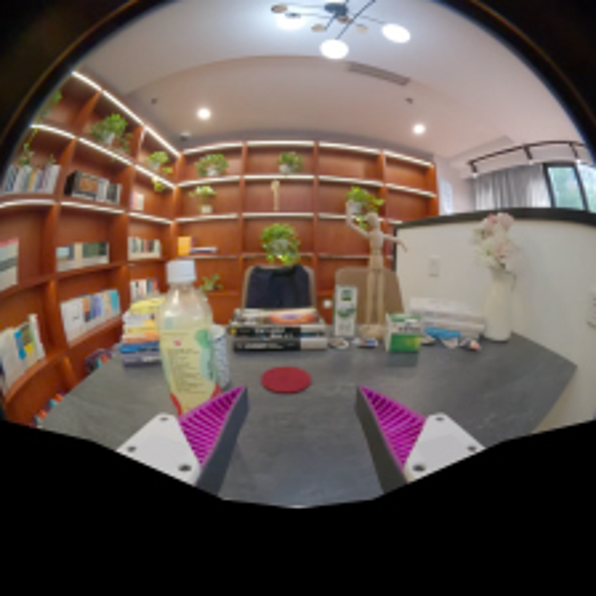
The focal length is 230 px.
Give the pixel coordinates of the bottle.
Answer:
(184,347)

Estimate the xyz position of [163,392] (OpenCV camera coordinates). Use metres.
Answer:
(-0.230, 0.162, 0.319)

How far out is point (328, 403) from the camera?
32.9cm

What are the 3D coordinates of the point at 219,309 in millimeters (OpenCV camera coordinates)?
(-903, 150, 2520)

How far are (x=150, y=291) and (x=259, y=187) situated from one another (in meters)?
1.639

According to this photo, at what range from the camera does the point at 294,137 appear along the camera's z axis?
2.205 m

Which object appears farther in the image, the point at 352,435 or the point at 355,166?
the point at 355,166

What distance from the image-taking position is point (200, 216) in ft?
7.589

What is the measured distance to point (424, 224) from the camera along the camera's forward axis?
1.107 m

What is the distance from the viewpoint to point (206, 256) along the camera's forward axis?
7.949ft

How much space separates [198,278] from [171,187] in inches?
44.76

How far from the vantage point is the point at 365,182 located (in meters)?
2.366

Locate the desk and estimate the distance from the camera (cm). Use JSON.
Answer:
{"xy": [307, 440], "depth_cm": 24.9}

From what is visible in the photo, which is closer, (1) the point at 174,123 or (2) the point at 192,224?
(1) the point at 174,123

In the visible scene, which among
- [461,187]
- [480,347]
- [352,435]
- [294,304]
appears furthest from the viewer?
[461,187]

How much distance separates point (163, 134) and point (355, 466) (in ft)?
9.470

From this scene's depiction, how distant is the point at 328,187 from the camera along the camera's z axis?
245.7 centimetres

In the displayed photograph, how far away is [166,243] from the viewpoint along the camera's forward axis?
234.3 cm

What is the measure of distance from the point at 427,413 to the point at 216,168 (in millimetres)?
2724
